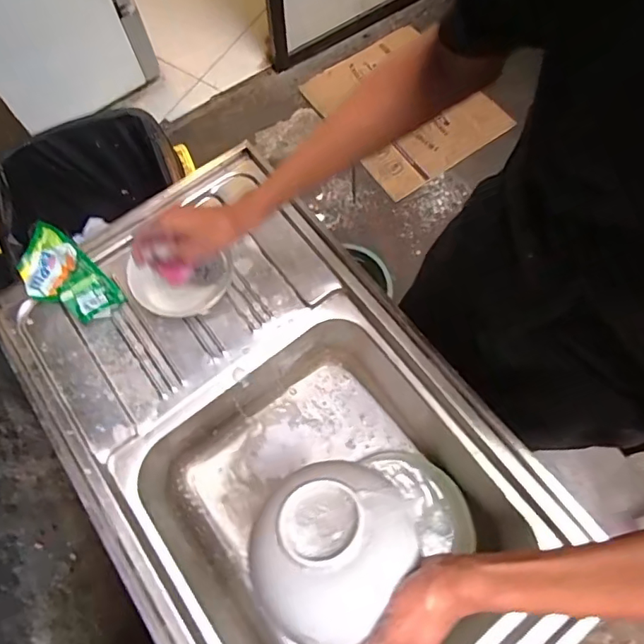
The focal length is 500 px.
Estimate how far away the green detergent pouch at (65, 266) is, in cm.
71.8
